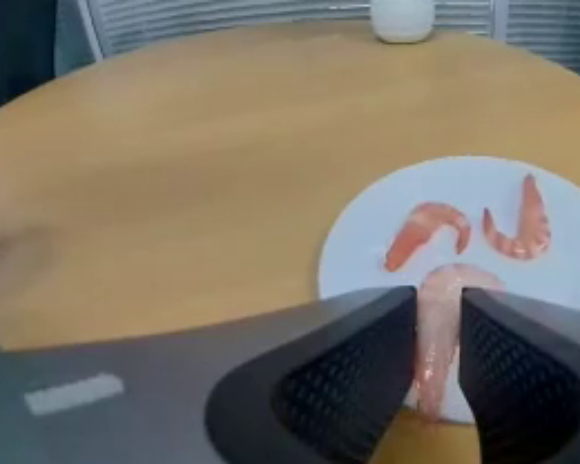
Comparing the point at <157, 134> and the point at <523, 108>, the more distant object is the point at <157, 134>.
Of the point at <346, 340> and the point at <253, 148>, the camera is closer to the point at <346, 340>.
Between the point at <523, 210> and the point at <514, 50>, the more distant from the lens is the point at <514, 50>.
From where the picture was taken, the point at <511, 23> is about 525 mm away.
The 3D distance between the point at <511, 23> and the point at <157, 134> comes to 717 mm.
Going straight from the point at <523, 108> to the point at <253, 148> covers 245 mm.
